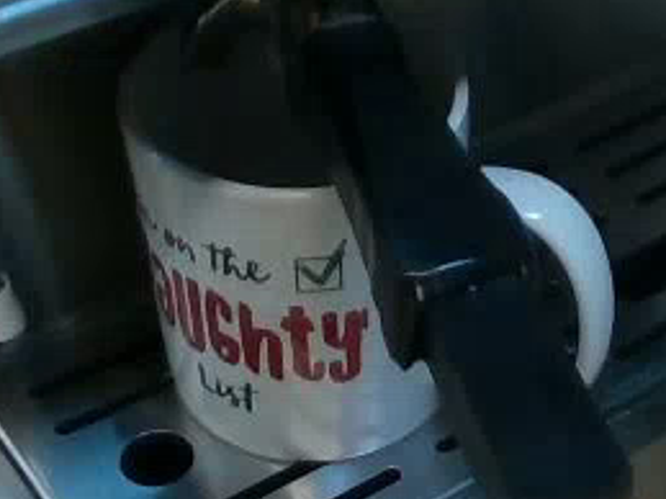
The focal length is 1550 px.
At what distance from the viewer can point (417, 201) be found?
10.63 inches

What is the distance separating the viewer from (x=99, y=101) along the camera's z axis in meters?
0.404

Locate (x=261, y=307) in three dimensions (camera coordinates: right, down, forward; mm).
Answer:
(-17, 14, 369)

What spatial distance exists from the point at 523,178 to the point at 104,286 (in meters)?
0.134

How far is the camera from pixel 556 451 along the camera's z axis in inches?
9.21

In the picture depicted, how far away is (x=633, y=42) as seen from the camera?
1.693 feet

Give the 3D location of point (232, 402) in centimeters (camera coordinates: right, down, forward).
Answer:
(-2.5, 3.9, 40.0)

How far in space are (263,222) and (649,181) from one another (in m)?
0.180

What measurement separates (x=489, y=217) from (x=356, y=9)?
6.0 centimetres

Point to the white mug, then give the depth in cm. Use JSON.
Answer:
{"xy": [255, 297], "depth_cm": 36.7}

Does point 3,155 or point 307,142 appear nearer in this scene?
point 307,142

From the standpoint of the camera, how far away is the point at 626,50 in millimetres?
516

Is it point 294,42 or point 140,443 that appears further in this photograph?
point 140,443

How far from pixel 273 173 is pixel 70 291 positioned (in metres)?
0.110

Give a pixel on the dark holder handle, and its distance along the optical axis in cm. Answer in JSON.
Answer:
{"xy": [453, 263], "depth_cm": 25.9}

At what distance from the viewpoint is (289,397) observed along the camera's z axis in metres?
0.391

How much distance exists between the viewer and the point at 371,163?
279 millimetres

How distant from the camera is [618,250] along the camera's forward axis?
1.528 ft

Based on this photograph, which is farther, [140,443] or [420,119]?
[140,443]
